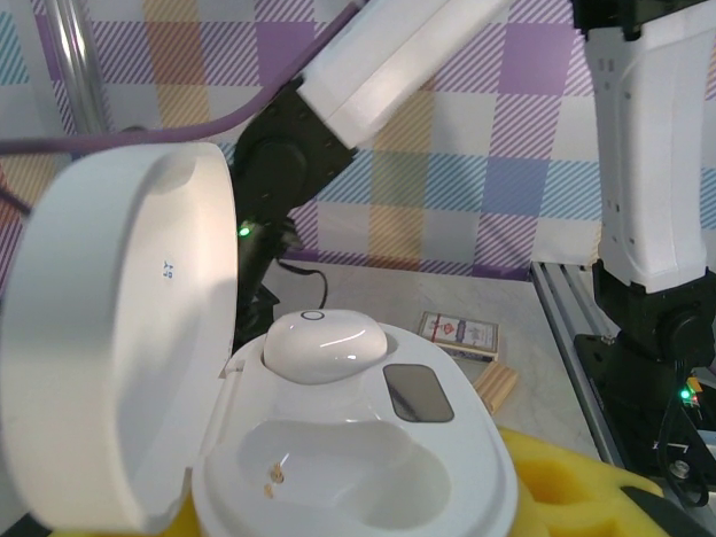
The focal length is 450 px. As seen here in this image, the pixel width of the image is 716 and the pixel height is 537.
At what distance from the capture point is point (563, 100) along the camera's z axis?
2.061ft

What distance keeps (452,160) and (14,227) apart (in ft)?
2.119

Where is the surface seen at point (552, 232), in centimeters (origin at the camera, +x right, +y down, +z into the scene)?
(30.3, -5.6, 70.6)

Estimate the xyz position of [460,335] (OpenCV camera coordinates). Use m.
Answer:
(0.114, 0.075, 0.505)

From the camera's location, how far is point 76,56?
2.244 ft

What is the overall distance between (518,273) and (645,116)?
46.5 centimetres

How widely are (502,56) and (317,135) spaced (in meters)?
0.469

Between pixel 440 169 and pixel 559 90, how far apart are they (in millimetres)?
192

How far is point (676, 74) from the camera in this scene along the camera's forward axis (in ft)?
0.926

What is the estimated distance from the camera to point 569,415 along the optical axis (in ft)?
1.383

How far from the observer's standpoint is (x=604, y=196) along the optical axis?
0.363m

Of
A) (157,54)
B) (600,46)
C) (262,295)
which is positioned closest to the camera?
(600,46)

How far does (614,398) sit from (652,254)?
161 mm

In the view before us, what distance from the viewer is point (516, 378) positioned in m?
0.451

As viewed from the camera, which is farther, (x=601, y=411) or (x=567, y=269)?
(x=567, y=269)

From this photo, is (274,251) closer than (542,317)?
Yes

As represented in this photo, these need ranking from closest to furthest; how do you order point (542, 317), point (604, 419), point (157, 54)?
1. point (604, 419)
2. point (542, 317)
3. point (157, 54)

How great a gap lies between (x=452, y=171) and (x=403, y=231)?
12.4cm

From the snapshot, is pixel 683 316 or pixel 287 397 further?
pixel 683 316

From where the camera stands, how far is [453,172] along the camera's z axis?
27.29 inches

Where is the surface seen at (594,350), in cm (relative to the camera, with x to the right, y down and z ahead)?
(26.2, 9.1, 49.9)

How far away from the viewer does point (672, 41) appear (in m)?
0.270

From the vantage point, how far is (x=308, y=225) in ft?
2.534
